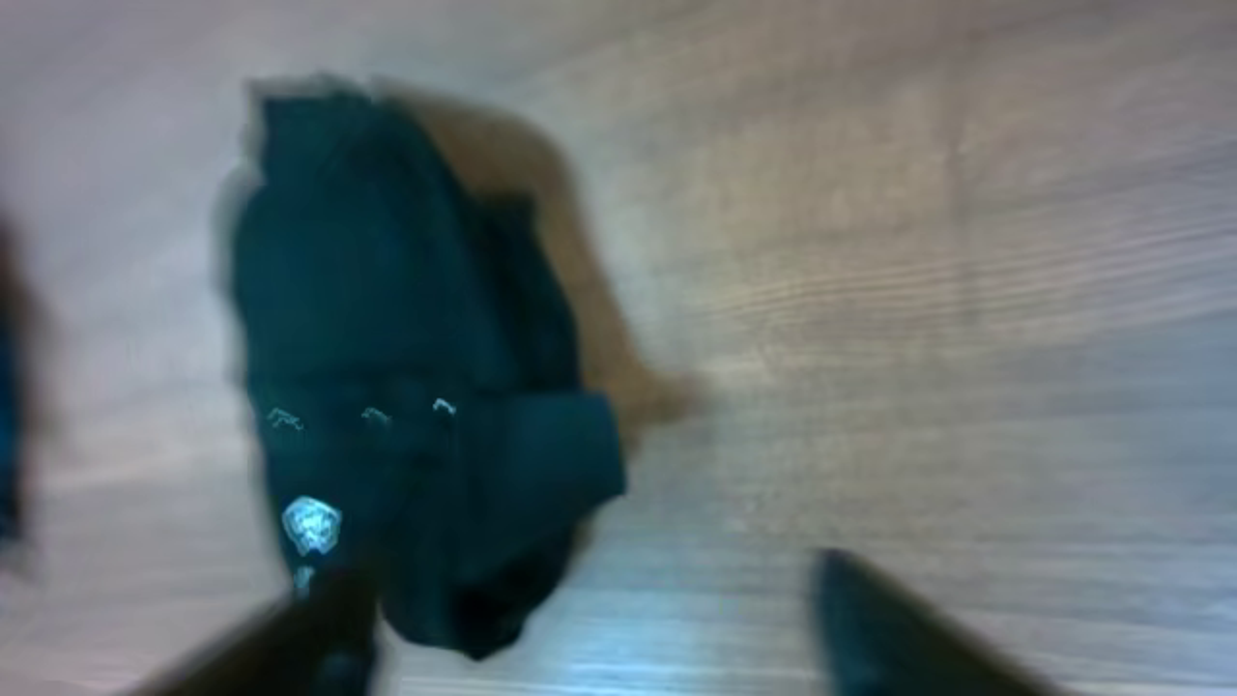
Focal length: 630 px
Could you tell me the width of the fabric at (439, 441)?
around 14.4 centimetres

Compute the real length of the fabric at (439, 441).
around 23.8 centimetres

